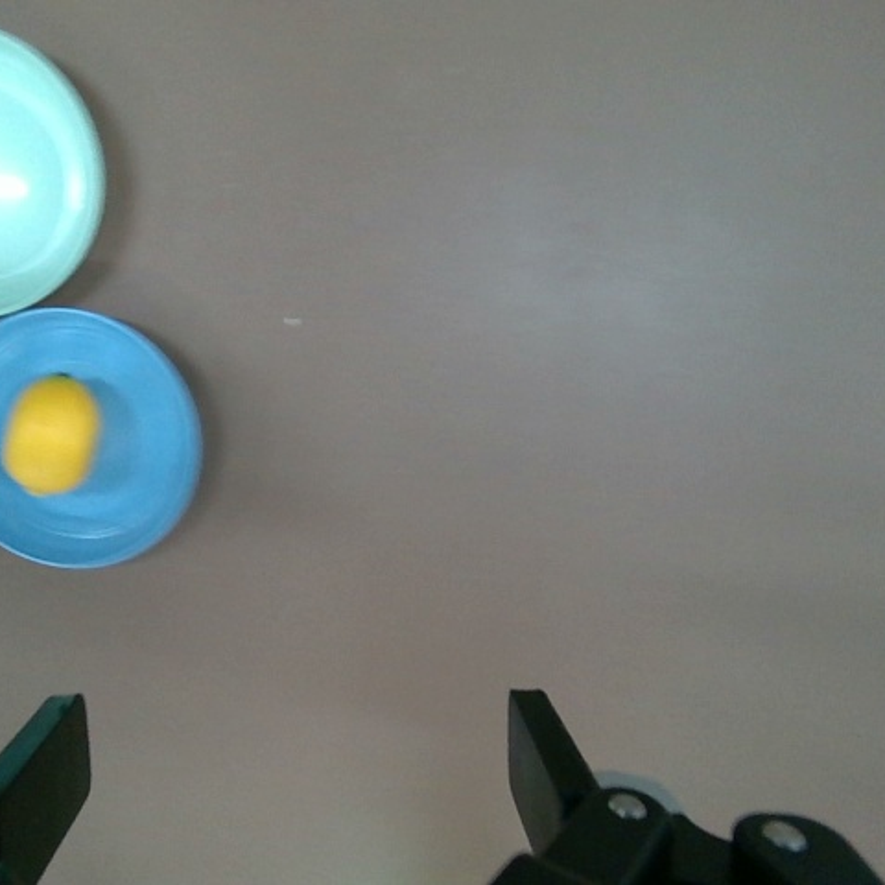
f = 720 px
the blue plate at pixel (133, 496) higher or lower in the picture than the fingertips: higher
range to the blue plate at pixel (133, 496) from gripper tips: 16.6 inches
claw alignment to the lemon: 7.5 inches left, then 1.3 inches up
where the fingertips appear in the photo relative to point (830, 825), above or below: above
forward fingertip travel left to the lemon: 13.3 inches
